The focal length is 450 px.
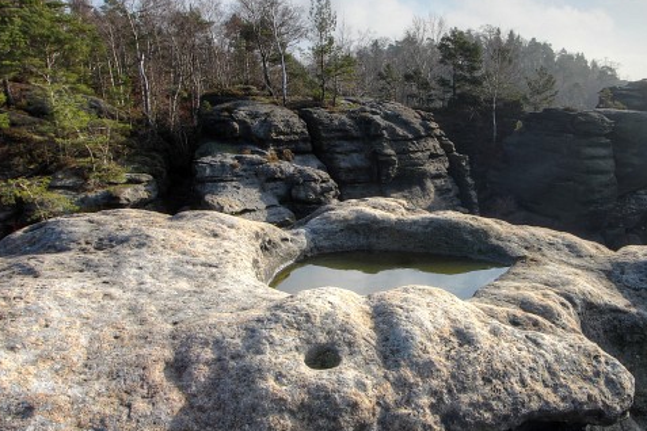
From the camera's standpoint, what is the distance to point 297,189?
25259 mm

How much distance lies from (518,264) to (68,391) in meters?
7.73

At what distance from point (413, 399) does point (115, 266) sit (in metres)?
5.37

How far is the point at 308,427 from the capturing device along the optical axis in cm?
510

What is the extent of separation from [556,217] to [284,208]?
21.6 meters

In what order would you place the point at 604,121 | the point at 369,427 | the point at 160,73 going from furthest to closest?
1. the point at 160,73
2. the point at 604,121
3. the point at 369,427

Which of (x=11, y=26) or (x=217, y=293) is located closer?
(x=217, y=293)

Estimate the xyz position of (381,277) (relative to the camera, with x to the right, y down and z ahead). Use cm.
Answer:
(141, 136, 1003)

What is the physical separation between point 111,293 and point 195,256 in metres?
1.65

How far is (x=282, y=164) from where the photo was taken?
2542 cm

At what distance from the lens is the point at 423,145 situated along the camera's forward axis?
31.3 m

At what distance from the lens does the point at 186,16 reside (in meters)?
38.5

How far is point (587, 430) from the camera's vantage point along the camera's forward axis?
595cm

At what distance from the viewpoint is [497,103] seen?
37.9m

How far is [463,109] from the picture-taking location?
39.1 metres

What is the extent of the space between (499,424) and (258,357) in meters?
3.02

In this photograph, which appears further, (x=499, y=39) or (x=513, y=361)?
(x=499, y=39)

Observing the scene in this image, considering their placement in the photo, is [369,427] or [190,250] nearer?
[369,427]

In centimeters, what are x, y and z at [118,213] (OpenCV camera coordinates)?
(-396, -9, 1072)

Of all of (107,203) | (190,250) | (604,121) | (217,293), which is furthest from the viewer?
(604,121)

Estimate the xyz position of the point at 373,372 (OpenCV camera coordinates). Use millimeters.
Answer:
(677, 1868, 5499)

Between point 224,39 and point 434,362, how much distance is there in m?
48.7

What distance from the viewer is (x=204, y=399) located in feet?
17.9
